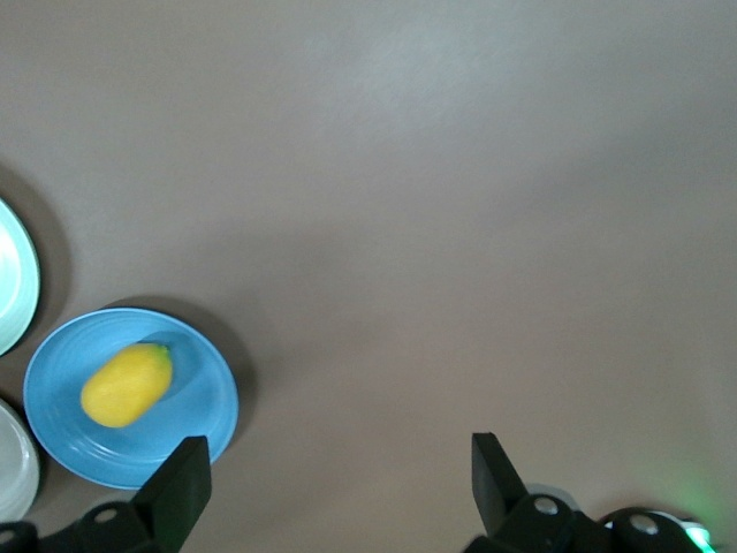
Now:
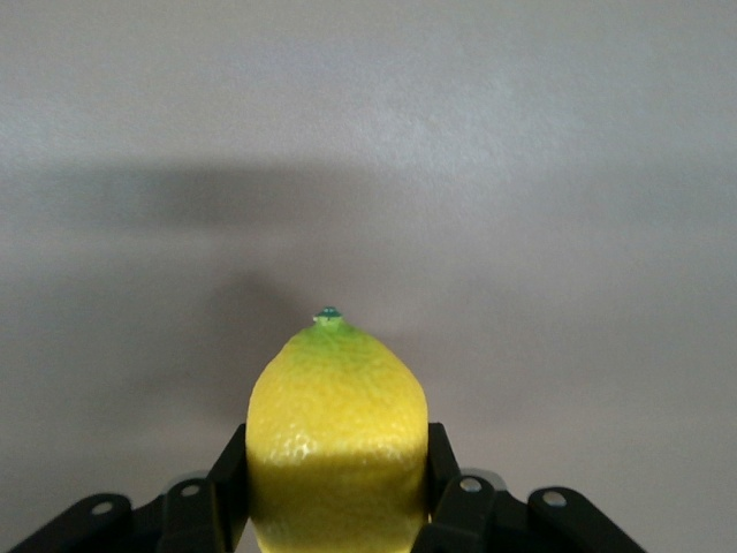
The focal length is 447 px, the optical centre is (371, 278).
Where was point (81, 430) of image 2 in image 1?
[345, 182]
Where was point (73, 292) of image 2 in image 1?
[316, 99]
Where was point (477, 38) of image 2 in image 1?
out of view
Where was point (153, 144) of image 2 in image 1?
out of view
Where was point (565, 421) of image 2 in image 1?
[605, 62]
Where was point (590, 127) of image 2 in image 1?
out of view
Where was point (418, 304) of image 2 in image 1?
[496, 25]
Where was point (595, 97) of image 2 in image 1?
out of view
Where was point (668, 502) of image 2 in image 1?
[688, 91]
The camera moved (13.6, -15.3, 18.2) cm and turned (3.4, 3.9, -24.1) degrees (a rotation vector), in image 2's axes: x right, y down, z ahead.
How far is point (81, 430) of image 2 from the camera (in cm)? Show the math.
In image 1: (345, 182)
Lens distortion: small
Corrected for the turn = (345, 182) rotated by (-3.4, -3.9, 24.1) degrees = (351, 200)
Shift in x = 351 − 81 = 270 px
Pixels from centre = 351 − 371 = -20 px
Depth = (focal length × move right − pixels from centre × move ahead) ÷ shift = (447 × 13.6 − (-20) × 18.2) ÷ 270 = (6079.2 − (-364)) ÷ 270 = 6443.2 ÷ 270 = 23.9 cm
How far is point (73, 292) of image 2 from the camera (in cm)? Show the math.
In image 1: (316, 99)
Lens distortion: small
Corrected for the turn = (316, 99) rotated by (-3.4, -3.9, 24.1) degrees = (359, 115)
Shift in x = 359 − 73 = 286 px
Pixels from centre = 359 − 371 = -12 px
Depth = (focal length × move right − pixels from centre × move ahead) ÷ shift = (447 × 13.6 − (-12) × 18.2) ÷ 286 = (6079.2 − (-218.4)) ÷ 286 = 6297.6 ÷ 286 = 22.0 cm
